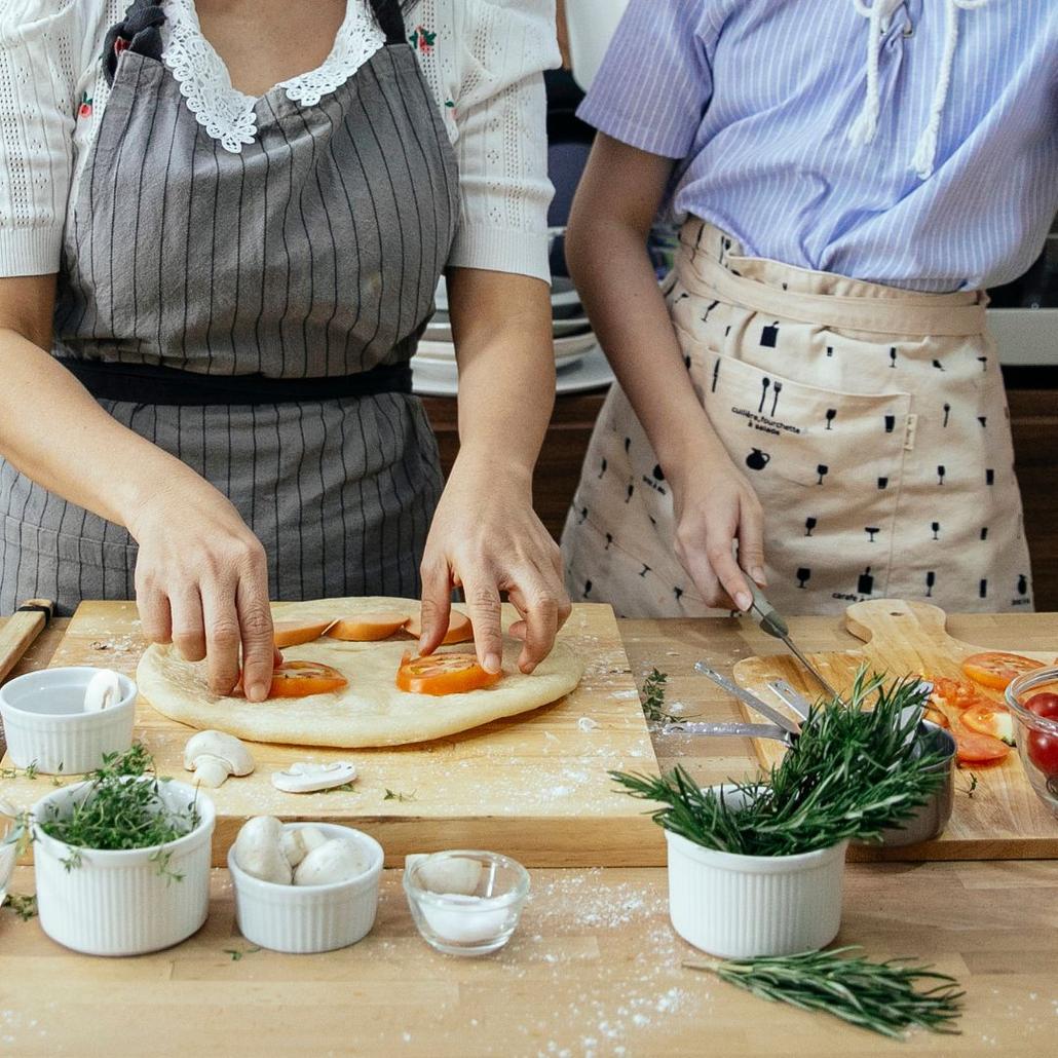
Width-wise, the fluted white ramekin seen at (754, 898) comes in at 0.3 ft.
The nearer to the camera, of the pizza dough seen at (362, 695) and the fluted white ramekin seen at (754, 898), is the fluted white ramekin.
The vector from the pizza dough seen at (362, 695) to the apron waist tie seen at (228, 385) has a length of 1.0 ft.
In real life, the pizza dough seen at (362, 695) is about 0.9 ft long.
